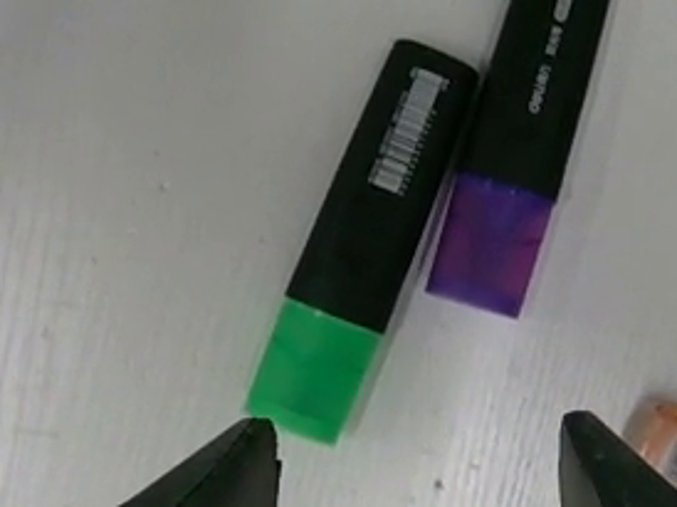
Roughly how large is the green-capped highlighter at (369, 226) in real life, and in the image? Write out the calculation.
Real span: about 10.2 cm
Opposite edges: (289, 428), (439, 53)
Span in the image = sqrt((439 - 289)^2 + (428 - 53)^2) = 404 px
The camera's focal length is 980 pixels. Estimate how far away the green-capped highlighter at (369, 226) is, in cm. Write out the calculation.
Distance = focal length * real span / span in the image = 980 * 10.2 / 404 = 24.7 cm
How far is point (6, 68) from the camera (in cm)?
24.9
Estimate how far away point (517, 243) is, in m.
0.251
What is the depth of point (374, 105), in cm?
25.0
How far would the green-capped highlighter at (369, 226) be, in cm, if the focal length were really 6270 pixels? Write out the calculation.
Distance = focal length * real span / span in the image = 6270 * 10.2 / 404 = 158.3 cm
